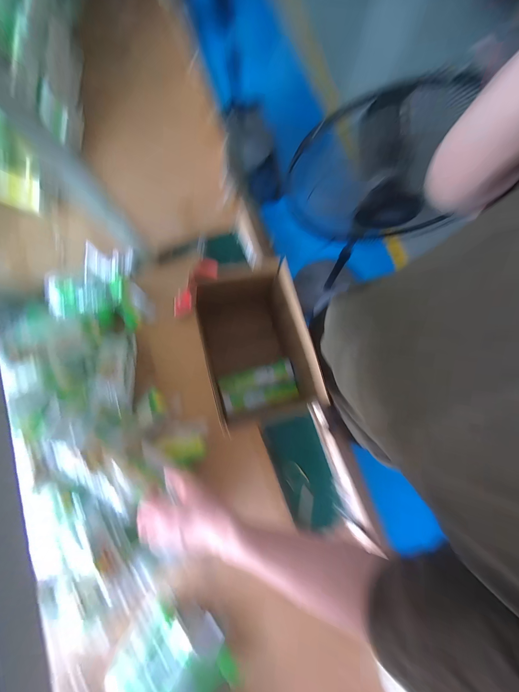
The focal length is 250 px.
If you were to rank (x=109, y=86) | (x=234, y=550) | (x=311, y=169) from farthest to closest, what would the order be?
(x=109, y=86) → (x=311, y=169) → (x=234, y=550)

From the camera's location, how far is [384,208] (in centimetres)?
50.6

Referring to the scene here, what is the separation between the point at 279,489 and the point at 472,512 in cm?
44.5

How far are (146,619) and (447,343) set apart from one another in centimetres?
74.7

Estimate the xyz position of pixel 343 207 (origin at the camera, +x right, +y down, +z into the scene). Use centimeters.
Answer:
(20.8, -34.4, 63.0)

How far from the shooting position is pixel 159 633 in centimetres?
50.1

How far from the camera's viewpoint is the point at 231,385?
21.39 inches

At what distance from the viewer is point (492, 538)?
7.07 inches

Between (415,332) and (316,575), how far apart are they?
0.325 m

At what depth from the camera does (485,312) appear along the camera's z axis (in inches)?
7.84

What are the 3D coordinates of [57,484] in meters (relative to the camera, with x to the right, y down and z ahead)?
(-0.350, 0.240, 0.439)

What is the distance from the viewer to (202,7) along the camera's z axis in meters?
1.021

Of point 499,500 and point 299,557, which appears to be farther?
point 299,557

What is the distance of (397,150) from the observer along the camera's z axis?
1.594ft

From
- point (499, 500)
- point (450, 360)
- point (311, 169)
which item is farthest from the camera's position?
point (311, 169)

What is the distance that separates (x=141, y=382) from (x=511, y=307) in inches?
23.72

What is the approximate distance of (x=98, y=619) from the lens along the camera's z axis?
0.511m

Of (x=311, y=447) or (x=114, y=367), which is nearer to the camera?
(x=114, y=367)

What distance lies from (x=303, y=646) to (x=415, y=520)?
391mm

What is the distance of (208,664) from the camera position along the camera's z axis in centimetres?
48.4

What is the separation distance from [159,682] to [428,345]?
0.768 m

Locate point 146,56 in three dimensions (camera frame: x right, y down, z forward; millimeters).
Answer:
(-379, -971, 849)

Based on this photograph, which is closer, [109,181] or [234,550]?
[234,550]
